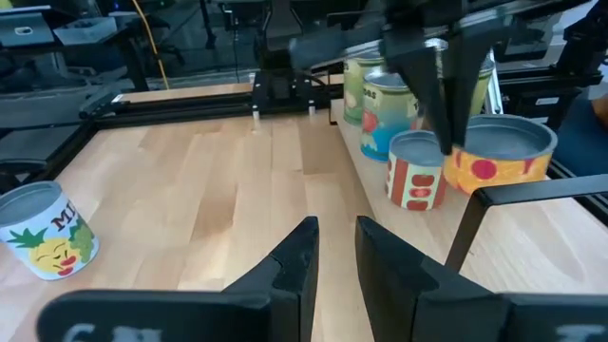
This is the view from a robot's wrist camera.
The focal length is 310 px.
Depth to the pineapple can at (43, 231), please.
29.1 cm

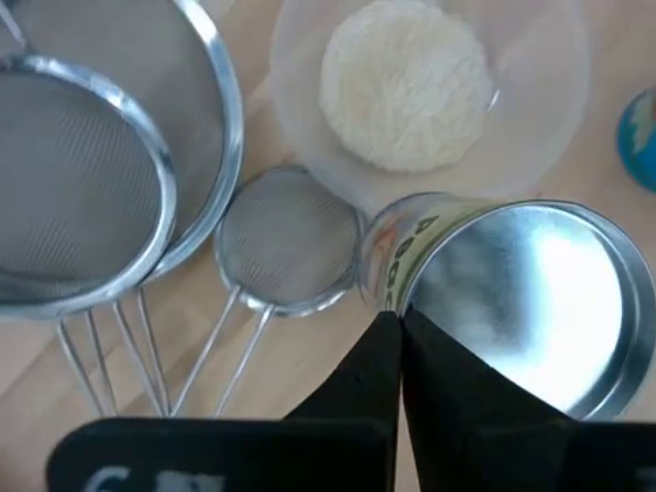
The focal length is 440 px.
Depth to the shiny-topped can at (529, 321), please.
11.6 cm

